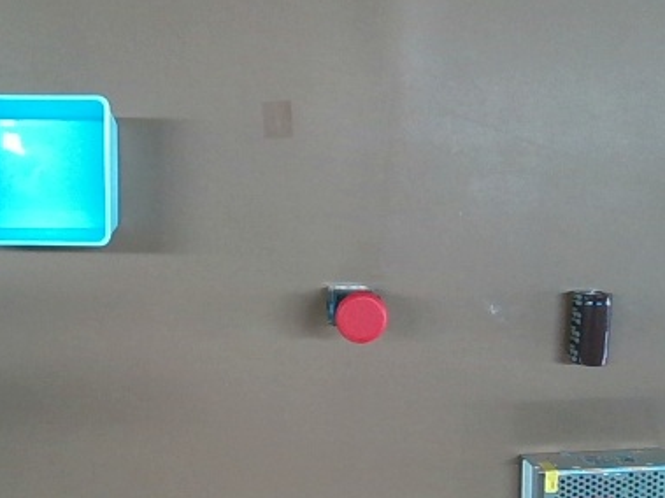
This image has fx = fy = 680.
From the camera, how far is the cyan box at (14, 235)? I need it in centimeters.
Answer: 50.7 cm.
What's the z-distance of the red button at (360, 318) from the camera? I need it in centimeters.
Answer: 51.0 cm from the camera.
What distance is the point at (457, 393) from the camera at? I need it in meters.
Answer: Close to 0.603 m.
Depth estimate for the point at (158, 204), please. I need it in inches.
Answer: That's 21.9 in.
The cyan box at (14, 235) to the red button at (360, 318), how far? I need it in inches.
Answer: Approximately 10.8 in.
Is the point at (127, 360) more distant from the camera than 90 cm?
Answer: No
